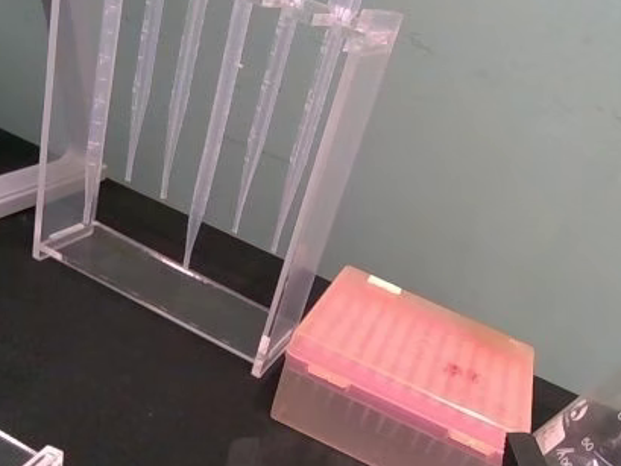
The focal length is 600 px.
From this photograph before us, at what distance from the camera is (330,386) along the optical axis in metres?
0.27

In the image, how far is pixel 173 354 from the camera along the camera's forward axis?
1.024ft

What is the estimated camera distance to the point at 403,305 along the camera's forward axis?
317 millimetres

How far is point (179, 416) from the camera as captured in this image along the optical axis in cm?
27.5

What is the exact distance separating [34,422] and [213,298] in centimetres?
12.6

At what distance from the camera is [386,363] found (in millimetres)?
266

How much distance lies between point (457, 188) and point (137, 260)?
0.41 meters

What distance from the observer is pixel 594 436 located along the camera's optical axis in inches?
9.86

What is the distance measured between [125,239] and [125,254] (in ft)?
0.05

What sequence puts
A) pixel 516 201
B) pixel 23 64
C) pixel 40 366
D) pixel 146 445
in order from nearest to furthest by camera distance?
pixel 146 445 → pixel 40 366 → pixel 516 201 → pixel 23 64

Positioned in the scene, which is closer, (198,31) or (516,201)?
(198,31)

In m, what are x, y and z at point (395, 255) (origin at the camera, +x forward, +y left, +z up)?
(0.735, -0.105, -0.029)

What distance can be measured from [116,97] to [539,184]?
1.774 feet

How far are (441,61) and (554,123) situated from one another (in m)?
0.14

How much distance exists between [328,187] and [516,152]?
0.41 meters

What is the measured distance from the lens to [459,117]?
0.65 meters

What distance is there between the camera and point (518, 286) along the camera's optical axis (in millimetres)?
693

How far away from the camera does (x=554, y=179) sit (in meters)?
0.63

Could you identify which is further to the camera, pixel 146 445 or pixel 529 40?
pixel 529 40

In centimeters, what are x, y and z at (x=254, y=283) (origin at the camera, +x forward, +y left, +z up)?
(40.5, 3.8, -3.4)

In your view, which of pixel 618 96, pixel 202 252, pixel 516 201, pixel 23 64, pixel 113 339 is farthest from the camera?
pixel 23 64

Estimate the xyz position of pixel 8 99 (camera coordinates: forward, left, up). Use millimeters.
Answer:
(876, 429, 189)

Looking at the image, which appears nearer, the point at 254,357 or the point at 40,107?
the point at 254,357
